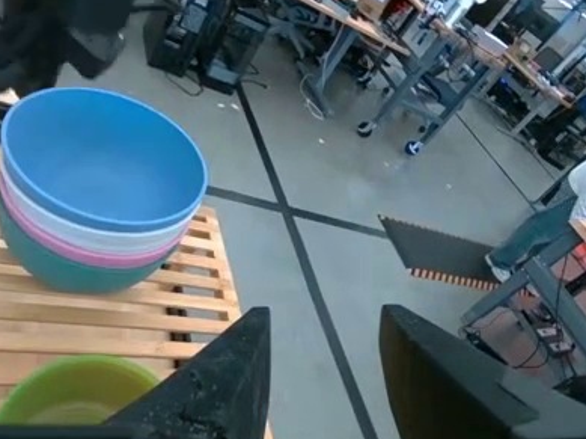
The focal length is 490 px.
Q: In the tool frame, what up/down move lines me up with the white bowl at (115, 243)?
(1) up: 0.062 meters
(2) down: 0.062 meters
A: 2
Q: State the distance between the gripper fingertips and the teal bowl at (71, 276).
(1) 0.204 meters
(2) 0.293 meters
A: 2
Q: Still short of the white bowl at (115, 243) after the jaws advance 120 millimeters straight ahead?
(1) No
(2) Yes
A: 2
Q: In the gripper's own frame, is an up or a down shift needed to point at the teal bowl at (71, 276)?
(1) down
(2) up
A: 1
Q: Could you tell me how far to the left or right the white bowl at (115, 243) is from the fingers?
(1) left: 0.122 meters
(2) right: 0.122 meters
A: 1
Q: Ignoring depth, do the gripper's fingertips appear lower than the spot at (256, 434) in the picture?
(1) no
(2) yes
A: 1
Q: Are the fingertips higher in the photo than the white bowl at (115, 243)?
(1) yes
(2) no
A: 2
